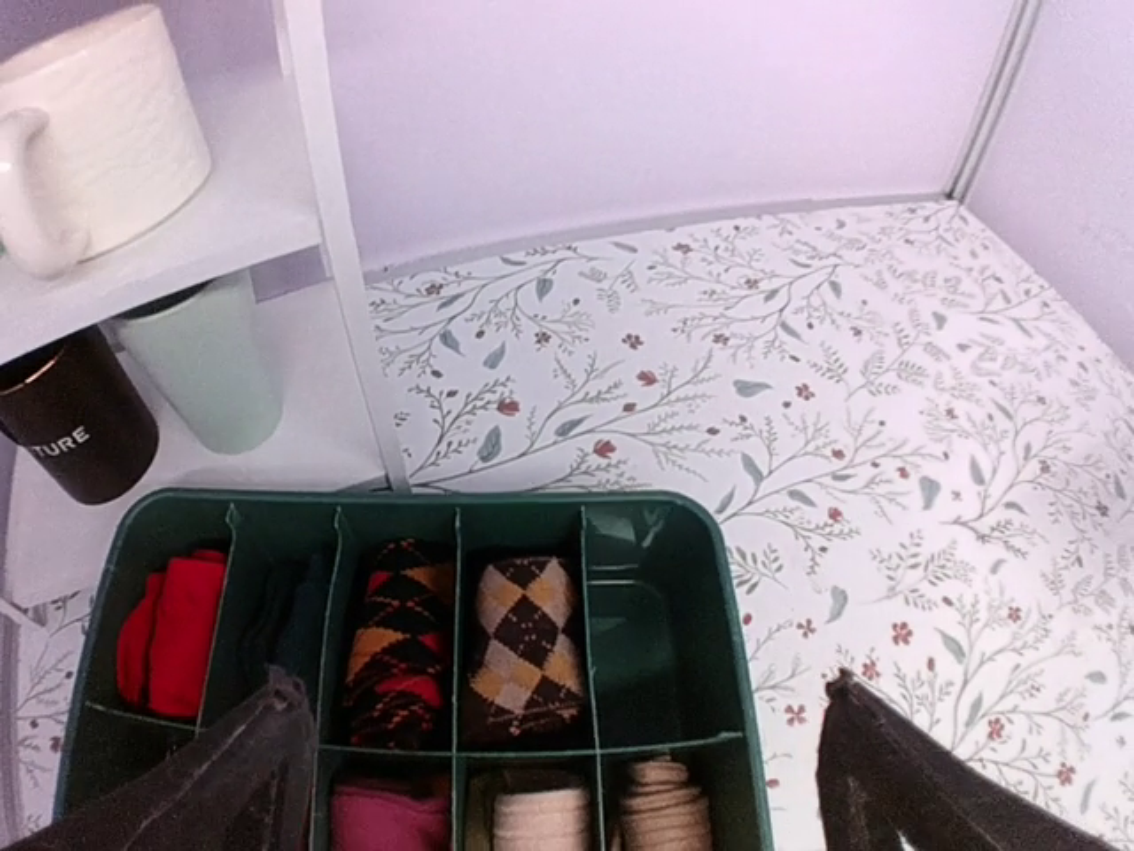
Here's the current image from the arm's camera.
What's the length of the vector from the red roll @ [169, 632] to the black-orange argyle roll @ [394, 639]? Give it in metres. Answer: 0.116 metres
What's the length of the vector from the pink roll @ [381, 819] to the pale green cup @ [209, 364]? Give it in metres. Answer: 0.237 metres
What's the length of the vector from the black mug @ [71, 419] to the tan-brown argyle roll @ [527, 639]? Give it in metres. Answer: 0.276 metres
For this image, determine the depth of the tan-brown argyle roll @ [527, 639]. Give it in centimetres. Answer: 25.7 centimetres
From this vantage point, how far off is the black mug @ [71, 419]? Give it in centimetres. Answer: 26.2 centimetres
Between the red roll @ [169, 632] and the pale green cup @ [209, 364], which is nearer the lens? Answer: The red roll
